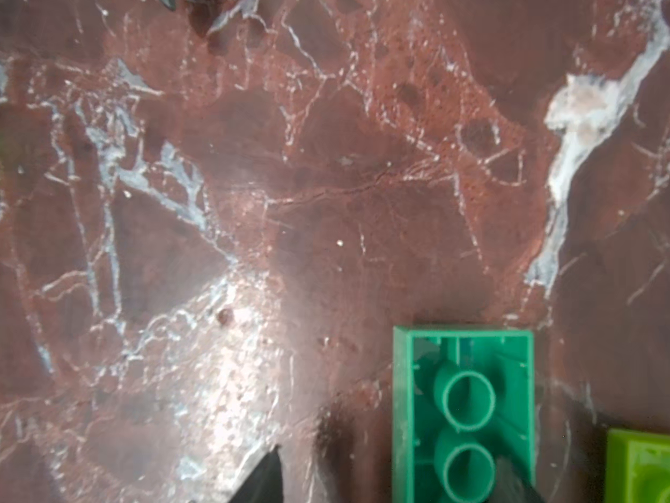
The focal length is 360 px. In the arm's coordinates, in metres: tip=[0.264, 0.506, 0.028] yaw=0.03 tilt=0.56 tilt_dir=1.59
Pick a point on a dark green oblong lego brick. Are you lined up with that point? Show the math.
Dark green oblong lego brick: at (460, 448)
Spot straight below the gripper: (384, 447)
Offset right in the image: about 0.018 m
Offset up in the image: about 0.008 m
Image right, in the arm's axes = (cos(yaw), sin(yaw)) = (cos(0.03), sin(0.03)) = (1.000, 0.030)
Image up, in the arm's axes = (-sin(yaw), cos(yaw)) = (-0.030, 1.000)
Move = offset right * image right + offset up * image up = 0.018 * (1.000, 0.030) + 0.008 * (-0.030, 1.000) = (0.018, 0.009) m
Target = tip + move = (0.264, 0.506) + (0.018, 0.009) = (0.282, 0.515) m
Length of the move = sqrt(0.018^2 + 0.009^2) = 0.02012 m
Lined up (within 0.02 m)? 0.02012 >= 0.02, so no
